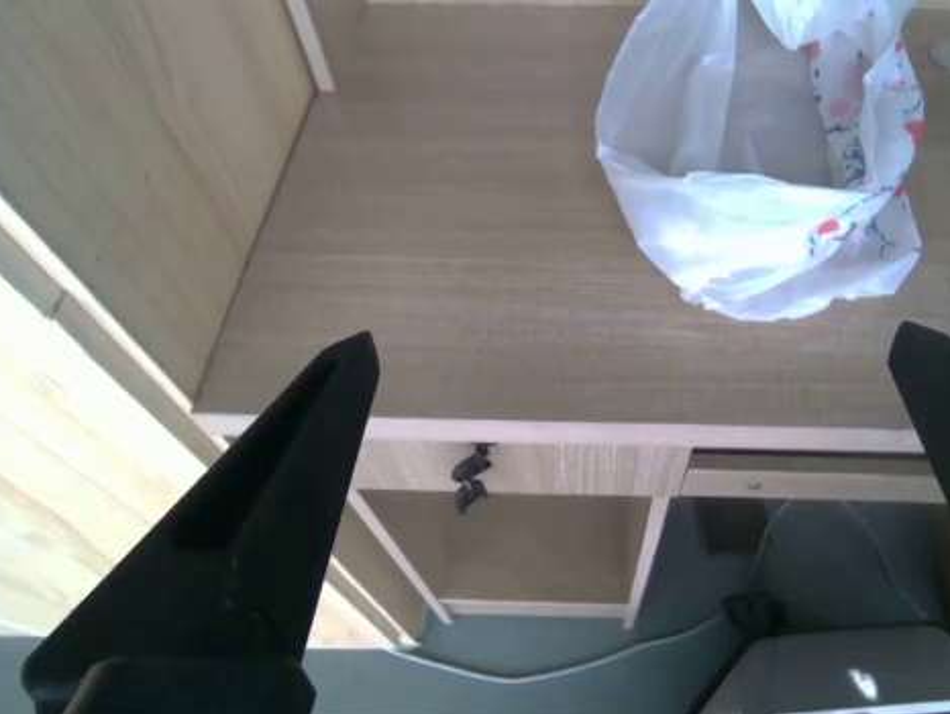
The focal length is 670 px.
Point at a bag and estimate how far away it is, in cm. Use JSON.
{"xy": [761, 111], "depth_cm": 56.7}
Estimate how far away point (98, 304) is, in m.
0.332
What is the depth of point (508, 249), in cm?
49.4
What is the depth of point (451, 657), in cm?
102.5
